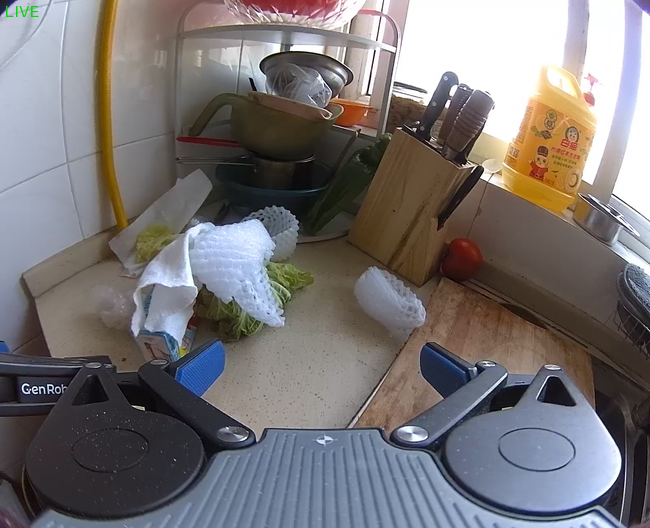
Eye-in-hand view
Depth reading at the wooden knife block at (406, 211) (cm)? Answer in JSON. {"value_cm": 43.5}
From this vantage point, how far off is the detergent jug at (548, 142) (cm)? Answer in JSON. {"value_cm": 33.9}
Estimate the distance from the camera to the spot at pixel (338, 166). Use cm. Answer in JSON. {"value_cm": 51.9}
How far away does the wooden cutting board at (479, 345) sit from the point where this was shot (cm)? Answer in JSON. {"value_cm": 34.4}
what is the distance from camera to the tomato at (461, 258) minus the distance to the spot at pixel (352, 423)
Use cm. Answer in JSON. {"value_cm": 20.0}
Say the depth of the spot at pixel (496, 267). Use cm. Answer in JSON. {"value_cm": 47.6}
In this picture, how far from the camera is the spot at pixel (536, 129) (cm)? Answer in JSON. {"value_cm": 34.0}
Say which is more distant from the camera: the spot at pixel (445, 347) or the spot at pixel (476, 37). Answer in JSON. {"value": "spot at pixel (476, 37)"}
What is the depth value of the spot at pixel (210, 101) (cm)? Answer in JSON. {"value_cm": 45.4}
